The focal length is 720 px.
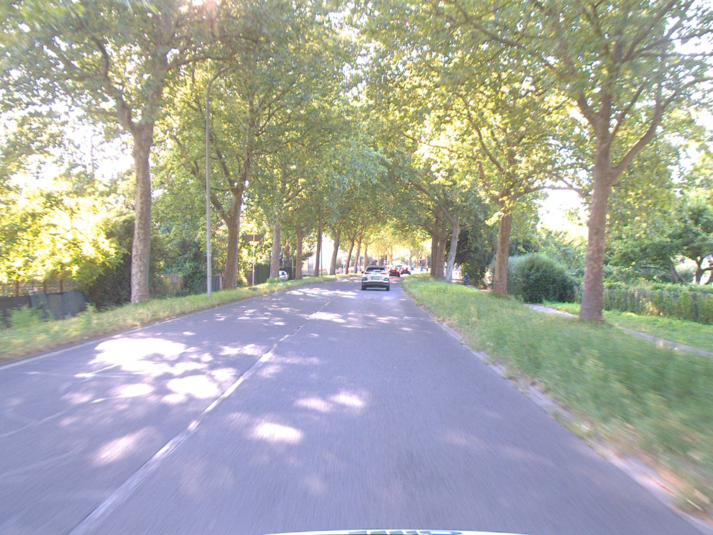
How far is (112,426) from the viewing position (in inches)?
267

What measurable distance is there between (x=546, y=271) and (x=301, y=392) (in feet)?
138

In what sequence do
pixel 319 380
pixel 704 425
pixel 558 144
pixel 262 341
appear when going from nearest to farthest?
pixel 704 425
pixel 319 380
pixel 262 341
pixel 558 144

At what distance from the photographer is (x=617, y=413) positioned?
6.76m

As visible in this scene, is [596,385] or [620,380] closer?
[620,380]

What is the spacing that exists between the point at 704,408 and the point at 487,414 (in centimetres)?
210

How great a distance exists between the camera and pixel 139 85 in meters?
19.1

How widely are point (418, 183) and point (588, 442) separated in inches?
2253

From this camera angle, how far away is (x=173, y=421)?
23.0 ft

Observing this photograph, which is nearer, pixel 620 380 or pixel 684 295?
pixel 620 380

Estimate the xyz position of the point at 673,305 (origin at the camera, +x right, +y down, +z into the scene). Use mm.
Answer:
(15855, 1806, 35793)

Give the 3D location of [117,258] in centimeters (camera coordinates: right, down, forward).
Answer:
(-1061, -39, 3212)

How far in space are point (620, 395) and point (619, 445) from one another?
3.03ft

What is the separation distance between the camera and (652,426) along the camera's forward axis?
20.1ft

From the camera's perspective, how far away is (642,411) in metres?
6.31

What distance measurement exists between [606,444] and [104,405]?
203 inches

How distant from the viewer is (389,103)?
3114cm

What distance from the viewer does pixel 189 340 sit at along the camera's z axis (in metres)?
14.3

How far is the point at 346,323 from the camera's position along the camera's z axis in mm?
18789

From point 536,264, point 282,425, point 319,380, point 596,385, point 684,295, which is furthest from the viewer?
point 536,264

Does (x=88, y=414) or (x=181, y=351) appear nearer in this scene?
(x=88, y=414)

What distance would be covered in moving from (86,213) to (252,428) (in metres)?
27.6

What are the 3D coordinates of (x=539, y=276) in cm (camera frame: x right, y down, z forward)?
(1233, 59, 4830)
